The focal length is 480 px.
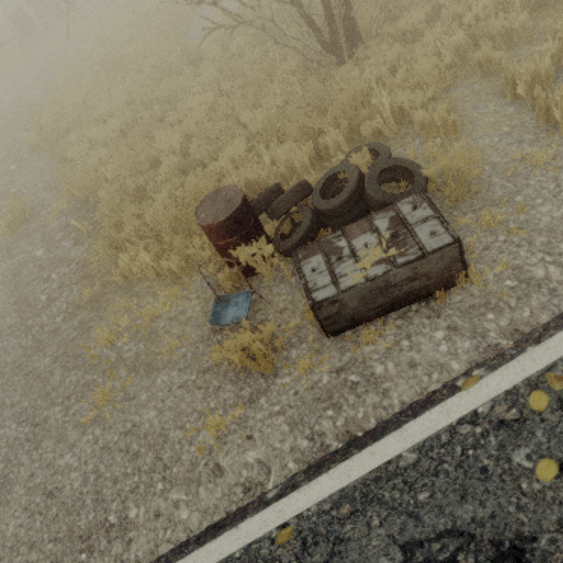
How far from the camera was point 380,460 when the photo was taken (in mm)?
3439

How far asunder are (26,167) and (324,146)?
8587 mm

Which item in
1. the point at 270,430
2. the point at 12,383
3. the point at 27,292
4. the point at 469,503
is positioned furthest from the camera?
the point at 27,292

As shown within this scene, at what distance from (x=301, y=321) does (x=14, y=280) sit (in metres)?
5.97

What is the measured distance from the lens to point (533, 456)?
3092mm

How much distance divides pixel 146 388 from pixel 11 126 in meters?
13.2

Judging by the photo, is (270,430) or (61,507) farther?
(61,507)

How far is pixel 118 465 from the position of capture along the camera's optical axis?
14.7 feet

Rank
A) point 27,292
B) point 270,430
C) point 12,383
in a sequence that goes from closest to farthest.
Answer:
point 270,430 → point 12,383 → point 27,292

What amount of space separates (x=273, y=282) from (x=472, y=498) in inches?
115

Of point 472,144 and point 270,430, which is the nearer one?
point 270,430

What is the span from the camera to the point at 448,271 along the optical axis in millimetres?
4220

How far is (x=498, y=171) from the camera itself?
5070 mm

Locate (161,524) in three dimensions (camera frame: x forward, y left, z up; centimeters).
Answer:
(386, 102, -204)

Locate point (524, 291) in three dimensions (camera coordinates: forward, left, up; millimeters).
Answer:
(4061, -1917, -95)

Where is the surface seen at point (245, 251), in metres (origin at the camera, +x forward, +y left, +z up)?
(5.07, 0.39, 0.29)

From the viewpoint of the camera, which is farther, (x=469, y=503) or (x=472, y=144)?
(x=472, y=144)

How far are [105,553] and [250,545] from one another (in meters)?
1.45

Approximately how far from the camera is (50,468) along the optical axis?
4.77 m

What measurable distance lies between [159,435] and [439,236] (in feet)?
10.2

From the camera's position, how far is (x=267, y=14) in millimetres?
10091

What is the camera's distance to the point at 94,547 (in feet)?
13.0

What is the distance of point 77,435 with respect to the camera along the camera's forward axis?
16.2 ft
